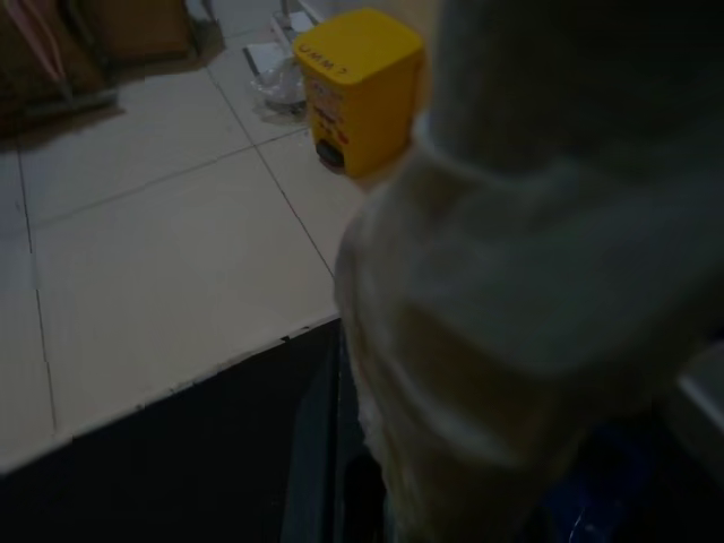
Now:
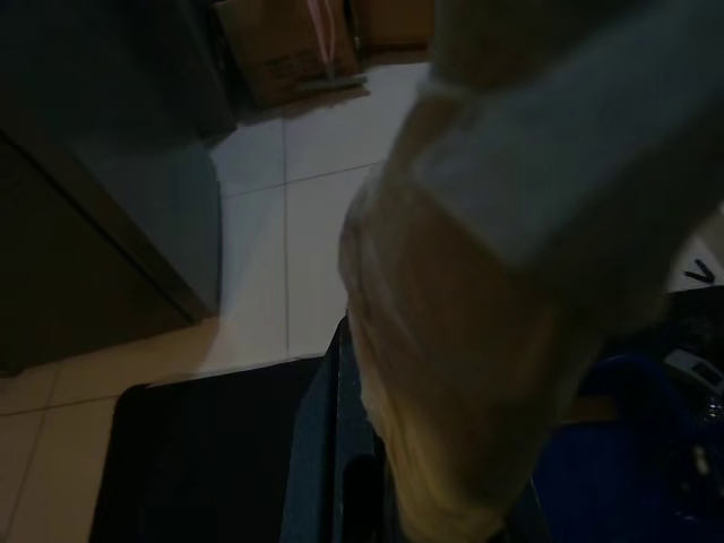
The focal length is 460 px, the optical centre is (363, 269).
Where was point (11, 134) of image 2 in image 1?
out of view
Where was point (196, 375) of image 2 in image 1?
out of view
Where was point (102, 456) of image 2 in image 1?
out of view
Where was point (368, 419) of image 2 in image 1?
on the gripper
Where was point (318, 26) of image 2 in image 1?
[30, 37]
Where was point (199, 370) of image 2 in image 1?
out of view
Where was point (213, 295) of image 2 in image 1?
out of view
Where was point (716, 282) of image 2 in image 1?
hidden
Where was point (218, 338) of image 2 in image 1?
out of view
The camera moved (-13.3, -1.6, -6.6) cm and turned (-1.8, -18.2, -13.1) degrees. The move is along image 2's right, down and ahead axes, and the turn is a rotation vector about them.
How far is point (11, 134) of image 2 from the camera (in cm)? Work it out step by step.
In image 1: out of view, so can't triangulate
Depth by eye ≈ 55.8 cm
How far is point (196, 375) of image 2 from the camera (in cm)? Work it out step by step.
In image 1: out of view, so can't triangulate
Depth by eye ≈ 92.2 cm
